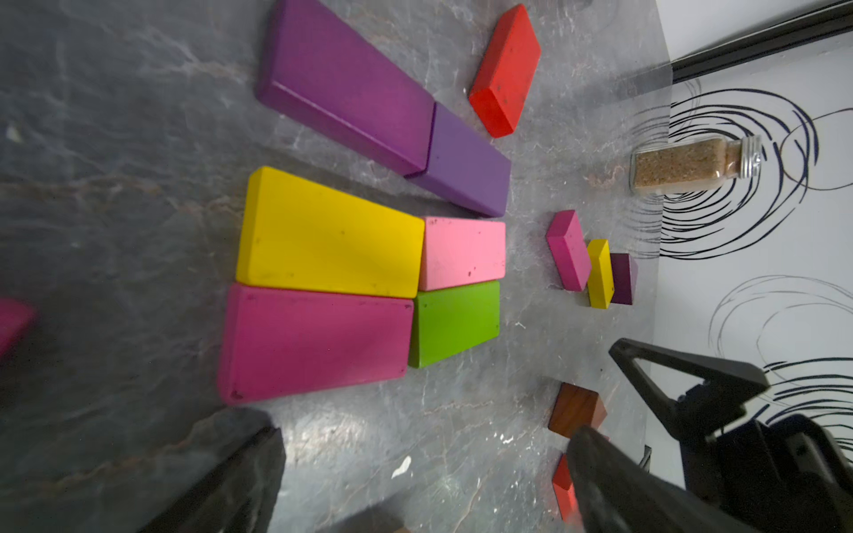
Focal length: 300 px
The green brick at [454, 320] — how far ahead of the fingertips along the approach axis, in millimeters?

48 millimeters.

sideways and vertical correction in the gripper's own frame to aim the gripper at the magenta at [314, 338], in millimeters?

33 millimeters left, 30 millimeters up.

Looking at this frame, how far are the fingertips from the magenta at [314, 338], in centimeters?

5 centimeters.

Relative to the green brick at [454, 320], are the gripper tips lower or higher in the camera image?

Lower.

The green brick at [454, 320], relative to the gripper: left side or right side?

Right.

